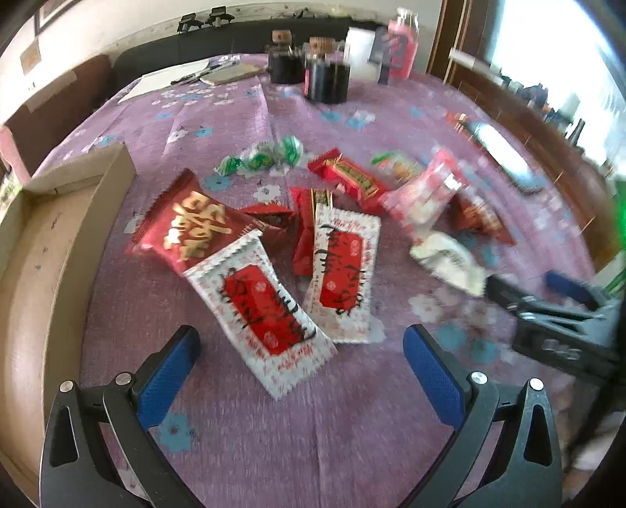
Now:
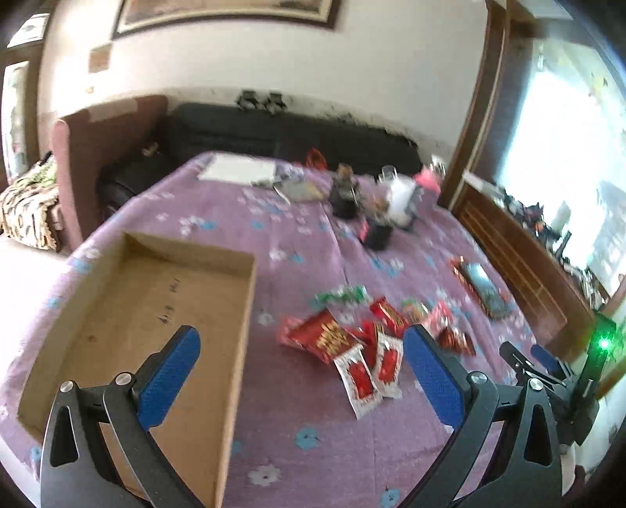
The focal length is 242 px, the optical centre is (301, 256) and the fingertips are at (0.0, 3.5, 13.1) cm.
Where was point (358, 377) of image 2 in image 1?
[251, 306]
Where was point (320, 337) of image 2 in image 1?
[170, 228]
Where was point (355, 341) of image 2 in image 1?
[249, 226]
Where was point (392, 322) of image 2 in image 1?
[353, 185]
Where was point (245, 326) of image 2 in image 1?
[71, 242]
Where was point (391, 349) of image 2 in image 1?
[346, 235]
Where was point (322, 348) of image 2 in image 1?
[172, 250]
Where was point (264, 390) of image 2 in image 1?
[116, 341]
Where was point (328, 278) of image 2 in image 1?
[242, 142]
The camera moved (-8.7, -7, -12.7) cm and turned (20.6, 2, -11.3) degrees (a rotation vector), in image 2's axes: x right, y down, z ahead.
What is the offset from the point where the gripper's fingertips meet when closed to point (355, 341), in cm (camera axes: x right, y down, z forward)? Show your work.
Match in image 1: (249, 226)
Lens distortion: small
Without the rotation = (249, 226) rotated by (-20.6, -2, 11.3) degrees = (238, 303)
Parallax in x = 238 − 355 = -117 px
Pixels from centre = 238 − 301 = -63 px
Depth = (focal length × move right − pixels from centre × move ahead) / parallax = (242 × (-8.7) − (-63) × (-12.7)) / (-117) = (-2105.4 − 800.1) / (-117) = -2905.5 / (-117) = 24.8 cm
Right of the camera ≈ 5.9 cm
Down from the camera ≈ 9.3 cm
From the fingertips = (right, down, depth) − fingertips = (5.9, 9.3, 24.8) − (0.0, 3.5, 13.1) = (5.9, 5.8, 11.7) cm
Between the fingers? no
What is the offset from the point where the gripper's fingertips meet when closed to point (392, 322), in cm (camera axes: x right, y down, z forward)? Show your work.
Match in image 1: (353, 185)
Lens distortion: too large to triangulate
Estimated depth ≈ 29.6 cm
Right of the camera ≈ 12.1 cm
Down from the camera ≈ 8.7 cm
From the fingertips = (right, down, depth) − fingertips = (12.1, 8.7, 29.6) − (0.0, 3.5, 13.1) = (12.1, 5.2, 16.5) cm
Between the fingers? no
